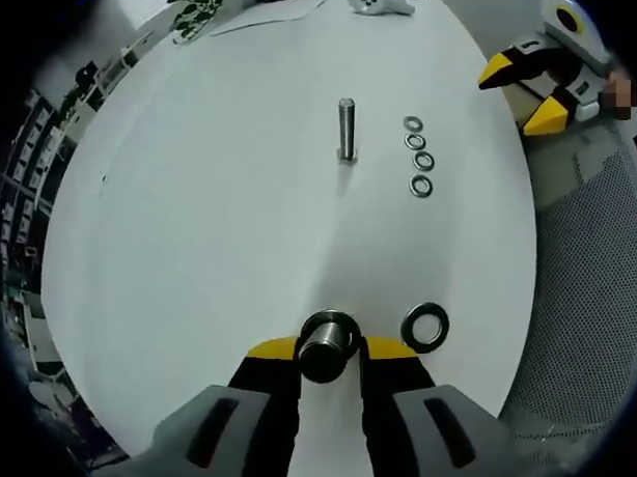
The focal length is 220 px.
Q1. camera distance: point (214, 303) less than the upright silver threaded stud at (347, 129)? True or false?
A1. false

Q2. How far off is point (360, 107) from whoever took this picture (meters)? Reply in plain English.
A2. In camera coordinates, point (360, 107) has a depth of 0.181 m.

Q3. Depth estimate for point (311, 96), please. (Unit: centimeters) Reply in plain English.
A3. The distance between the lens and point (311, 96) is 19.2 cm.

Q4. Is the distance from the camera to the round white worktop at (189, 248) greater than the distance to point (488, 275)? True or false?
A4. true

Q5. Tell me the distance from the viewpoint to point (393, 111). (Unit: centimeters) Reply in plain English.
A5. Point (393, 111) lies at roughly 17.6 cm from the camera.

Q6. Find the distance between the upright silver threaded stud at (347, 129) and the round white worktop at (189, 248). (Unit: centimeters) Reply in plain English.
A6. From the upright silver threaded stud at (347, 129) to the round white worktop at (189, 248) it is 15.8 cm.

